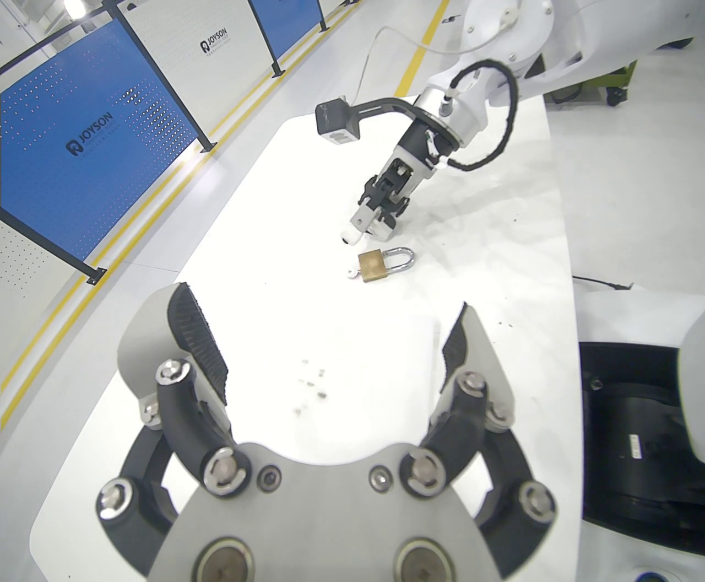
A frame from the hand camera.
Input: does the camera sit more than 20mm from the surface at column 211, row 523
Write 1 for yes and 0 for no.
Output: 1
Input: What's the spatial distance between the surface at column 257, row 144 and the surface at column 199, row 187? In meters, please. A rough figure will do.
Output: 0.57m.
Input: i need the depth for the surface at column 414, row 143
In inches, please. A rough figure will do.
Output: 11in.
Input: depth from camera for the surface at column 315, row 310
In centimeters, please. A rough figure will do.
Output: 35cm.
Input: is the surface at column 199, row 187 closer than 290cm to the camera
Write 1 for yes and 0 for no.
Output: 1
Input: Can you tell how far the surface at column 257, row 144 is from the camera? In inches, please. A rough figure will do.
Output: 80in.
